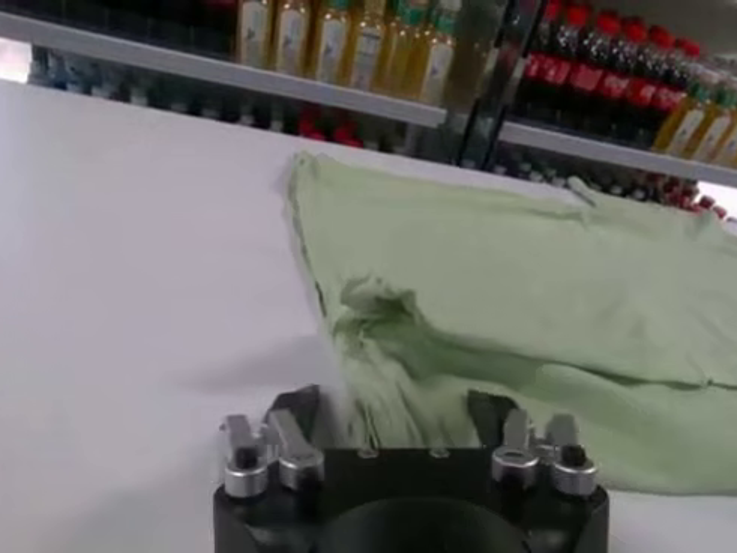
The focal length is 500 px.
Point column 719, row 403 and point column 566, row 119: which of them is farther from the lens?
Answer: Point column 566, row 119
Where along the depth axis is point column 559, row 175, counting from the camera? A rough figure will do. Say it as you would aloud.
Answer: One hundred thirty-four centimetres
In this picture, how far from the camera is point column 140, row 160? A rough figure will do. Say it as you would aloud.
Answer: Thirty-eight centimetres
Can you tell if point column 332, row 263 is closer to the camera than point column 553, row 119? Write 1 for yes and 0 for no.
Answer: 1
